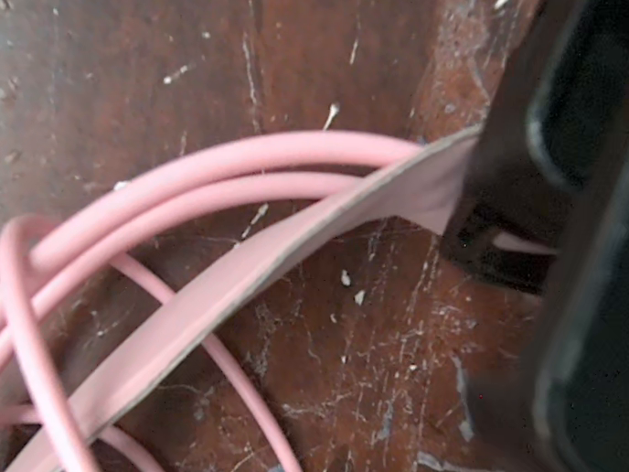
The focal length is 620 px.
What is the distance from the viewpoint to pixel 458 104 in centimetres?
17.0

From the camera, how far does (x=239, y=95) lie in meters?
0.158

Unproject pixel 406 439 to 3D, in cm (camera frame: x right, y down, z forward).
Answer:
(2.5, 5.3, 16.5)

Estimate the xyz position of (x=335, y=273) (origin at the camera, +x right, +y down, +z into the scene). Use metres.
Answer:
(0.005, 0.010, 0.162)

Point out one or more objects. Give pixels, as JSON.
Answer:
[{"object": "pink cable", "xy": [66, 428]}]

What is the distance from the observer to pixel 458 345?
0.554 feet

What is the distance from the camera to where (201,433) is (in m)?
0.154

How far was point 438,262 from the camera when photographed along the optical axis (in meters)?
0.168

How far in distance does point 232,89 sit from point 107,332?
0.064 metres

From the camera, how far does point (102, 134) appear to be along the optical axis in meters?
0.151

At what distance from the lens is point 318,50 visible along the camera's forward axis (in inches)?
6.40

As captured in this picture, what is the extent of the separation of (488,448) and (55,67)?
0.145m

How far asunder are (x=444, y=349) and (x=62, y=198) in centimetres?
10.5

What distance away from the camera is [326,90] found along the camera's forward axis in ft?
0.534
